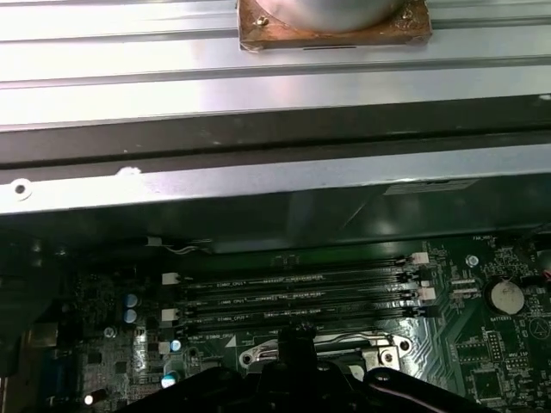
Looking at the spot at (495, 219) and the spot at (26, 116), what sits nearer the lens is the spot at (495, 219).
Looking through the camera, the spot at (409, 231) is about 19.9 centimeters away.
The direct distance between the spot at (538, 24) and the spot at (478, 268) works out to 22.3 centimeters.
The camera is separated from the spot at (127, 43) by 28.3 centimeters.
The spot at (478, 268) and the spot at (325, 31) differ in depth, and the closer of them is the spot at (478, 268).
